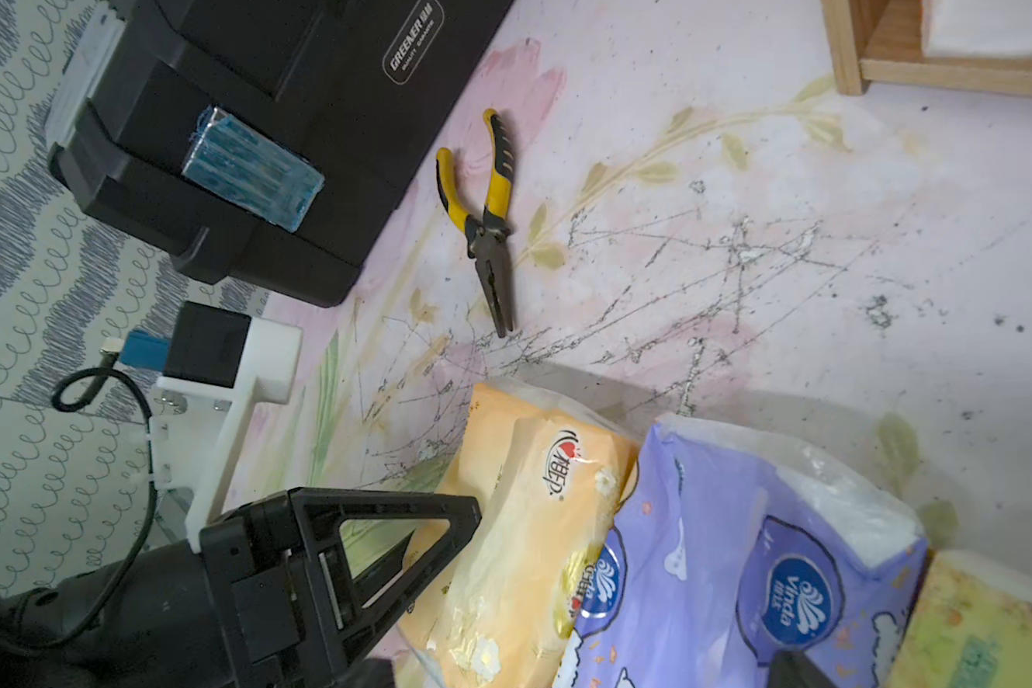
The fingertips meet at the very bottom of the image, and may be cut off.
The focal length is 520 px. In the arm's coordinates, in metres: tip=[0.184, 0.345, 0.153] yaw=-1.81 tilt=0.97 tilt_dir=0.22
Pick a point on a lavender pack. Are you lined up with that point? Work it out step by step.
Lavender pack: pixel (707, 615)
Going straight down, the gripper lands at: (735, 649)
Error right in the picture ≈ -0.008 m
Error up in the picture ≈ 0.009 m
Picture right, in the arm's axes = (cos(yaw), sin(yaw)) = (cos(-1.81), sin(-1.81)) = (-0.237, -0.972)
Picture up, in the arm's axes = (-sin(yaw), cos(yaw)) = (0.972, -0.237)
Move = error right × picture right + error up × picture up = -0.008 × (-0.237, -0.972) + 0.009 × (0.972, -0.237) = (0.011, 0.006) m
Target = tip + move = (0.184, 0.345) + (0.011, 0.006) = (0.195, 0.351) m
Length of the move = √(0.011² + 0.006²) = 0.013 m
Lined up (within 0.02 m)? 0.013 < 0.02, so yes
